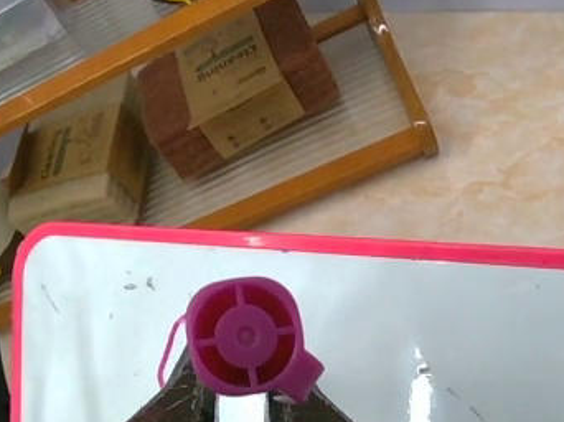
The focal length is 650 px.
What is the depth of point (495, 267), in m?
0.189
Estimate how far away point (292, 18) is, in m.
0.498
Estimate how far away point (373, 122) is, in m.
0.487
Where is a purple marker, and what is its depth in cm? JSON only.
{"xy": [241, 335], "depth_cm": 9.8}
